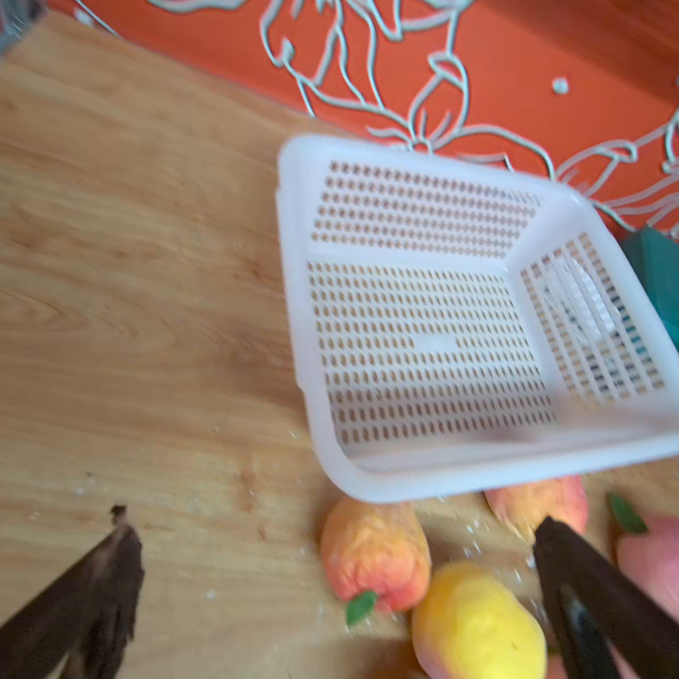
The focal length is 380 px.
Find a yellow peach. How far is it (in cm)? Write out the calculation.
Position in the image: (475, 623)
Edges: (409, 619), (536, 619)
Apparent size = 536 - 409 = 127 px
True size ≈ 7.7 cm
Distance from the camera = focal length · true size / apparent size = 380 · 7.7 / 127 = 23.0 cm
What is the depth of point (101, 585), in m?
0.082
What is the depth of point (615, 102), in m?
0.444
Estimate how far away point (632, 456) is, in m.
0.274
